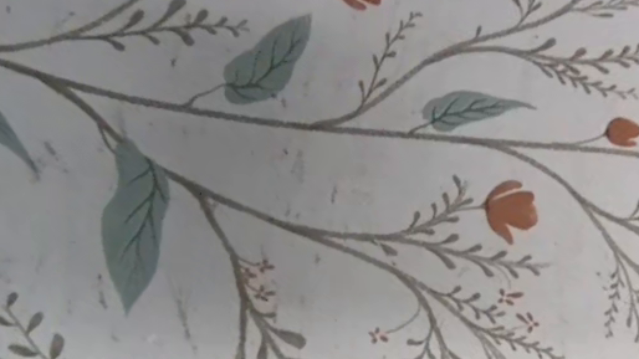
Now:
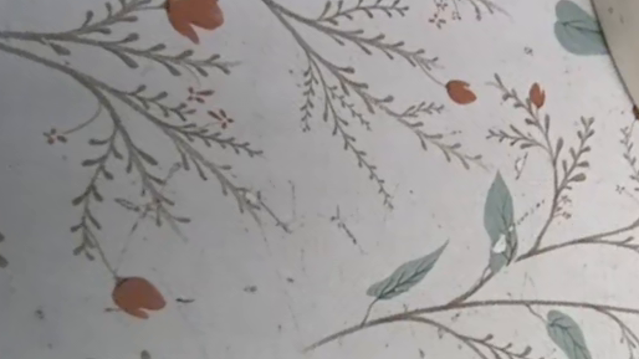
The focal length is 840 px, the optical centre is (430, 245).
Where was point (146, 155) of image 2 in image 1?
[456, 357]
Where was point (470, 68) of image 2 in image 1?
out of view
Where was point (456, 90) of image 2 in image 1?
out of view
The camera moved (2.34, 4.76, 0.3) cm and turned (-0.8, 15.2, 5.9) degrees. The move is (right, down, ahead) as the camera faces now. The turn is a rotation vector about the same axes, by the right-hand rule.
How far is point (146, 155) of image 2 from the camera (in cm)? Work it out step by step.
In image 1: (456, 357)
Lens distortion: small, but non-square pixels can throw off triangulation
Depth by eye ~ 21.1 cm
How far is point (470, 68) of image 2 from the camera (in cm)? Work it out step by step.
In image 1: out of view, so can't triangulate
Depth by eye ~ 26.0 cm
